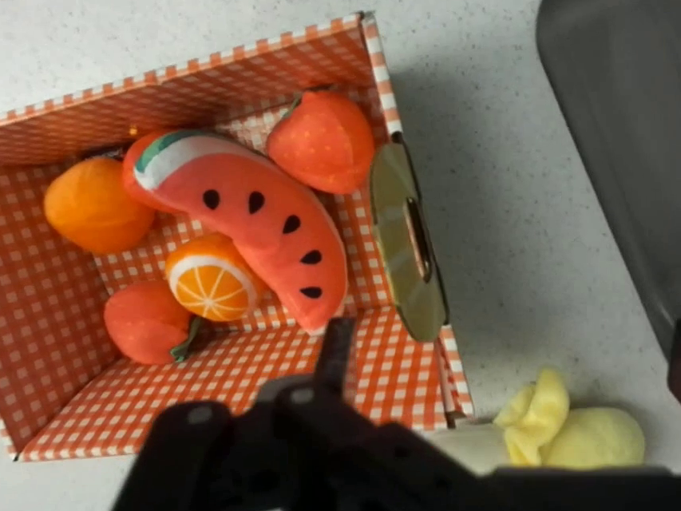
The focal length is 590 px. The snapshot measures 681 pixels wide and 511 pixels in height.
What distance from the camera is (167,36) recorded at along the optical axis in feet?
1.18

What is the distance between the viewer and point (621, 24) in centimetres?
27.9

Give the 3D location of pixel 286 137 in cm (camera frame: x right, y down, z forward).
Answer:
(-2.6, -5.8, 29.4)

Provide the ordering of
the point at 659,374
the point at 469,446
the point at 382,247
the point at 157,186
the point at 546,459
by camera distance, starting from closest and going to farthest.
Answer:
the point at 382,247
the point at 157,186
the point at 546,459
the point at 659,374
the point at 469,446

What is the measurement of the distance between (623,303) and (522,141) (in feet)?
0.35

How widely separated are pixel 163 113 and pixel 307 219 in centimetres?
9.0

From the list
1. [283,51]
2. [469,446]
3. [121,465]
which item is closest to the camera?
[283,51]

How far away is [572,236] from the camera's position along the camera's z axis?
31.5 cm

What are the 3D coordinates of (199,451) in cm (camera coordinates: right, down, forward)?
(-2.3, 3.3, 10.0)

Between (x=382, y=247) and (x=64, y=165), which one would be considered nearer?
(x=382, y=247)

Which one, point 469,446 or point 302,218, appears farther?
point 469,446

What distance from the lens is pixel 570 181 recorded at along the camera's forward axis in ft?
1.01

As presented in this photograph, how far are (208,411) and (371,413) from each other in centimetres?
17.7

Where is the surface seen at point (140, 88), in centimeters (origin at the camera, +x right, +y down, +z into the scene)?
(-8.5, -7.2, 26.2)

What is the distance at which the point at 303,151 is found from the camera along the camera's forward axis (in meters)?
0.29

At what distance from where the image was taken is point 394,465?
8.8cm

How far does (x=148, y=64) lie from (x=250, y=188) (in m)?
0.13

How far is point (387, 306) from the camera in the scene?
13.90 inches

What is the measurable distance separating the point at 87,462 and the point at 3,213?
22.1cm

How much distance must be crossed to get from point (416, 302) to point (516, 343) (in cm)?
14.6

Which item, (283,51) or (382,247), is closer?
(382,247)

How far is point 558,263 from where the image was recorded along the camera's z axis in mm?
322

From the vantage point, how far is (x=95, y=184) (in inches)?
13.58
